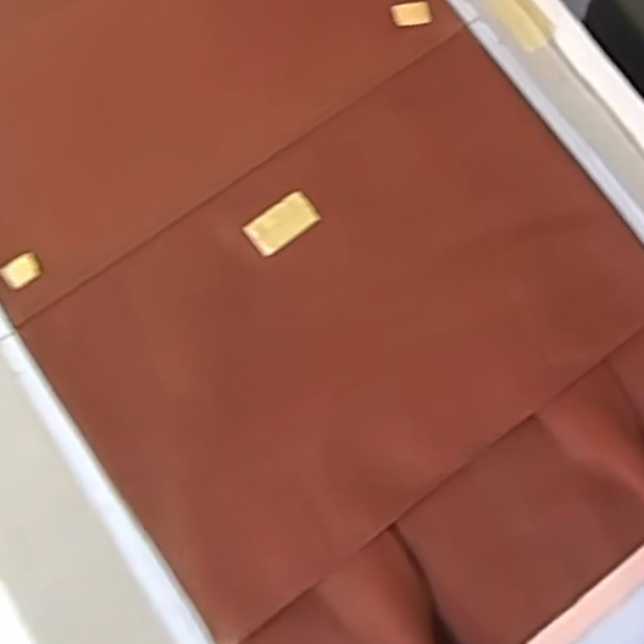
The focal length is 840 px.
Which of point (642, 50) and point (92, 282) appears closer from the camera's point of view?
point (92, 282)

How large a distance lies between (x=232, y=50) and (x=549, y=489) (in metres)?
0.224

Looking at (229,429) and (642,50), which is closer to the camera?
(229,429)

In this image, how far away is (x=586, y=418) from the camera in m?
0.355

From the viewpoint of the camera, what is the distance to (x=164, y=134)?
13.99 inches

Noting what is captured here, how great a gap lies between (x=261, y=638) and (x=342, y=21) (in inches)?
10.00

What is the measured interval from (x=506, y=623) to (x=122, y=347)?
0.598 feet

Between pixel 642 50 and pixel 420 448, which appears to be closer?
pixel 420 448

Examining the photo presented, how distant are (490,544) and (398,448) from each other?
5.0cm

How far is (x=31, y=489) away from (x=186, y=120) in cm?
16.5

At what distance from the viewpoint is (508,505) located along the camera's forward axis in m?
0.351

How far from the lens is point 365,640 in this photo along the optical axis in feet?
1.120

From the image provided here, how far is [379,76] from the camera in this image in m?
0.361

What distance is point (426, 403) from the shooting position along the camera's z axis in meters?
0.347

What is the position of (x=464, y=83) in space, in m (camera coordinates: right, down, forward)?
(0.063, -0.105, 0.364)

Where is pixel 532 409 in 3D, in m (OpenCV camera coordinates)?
(0.082, 0.032, 0.351)

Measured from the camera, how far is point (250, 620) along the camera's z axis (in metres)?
0.341

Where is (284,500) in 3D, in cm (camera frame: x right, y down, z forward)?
(-1.5, 6.6, 33.9)

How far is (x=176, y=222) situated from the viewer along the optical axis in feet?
1.151

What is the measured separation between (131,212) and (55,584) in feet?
0.490

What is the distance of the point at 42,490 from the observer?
0.351m
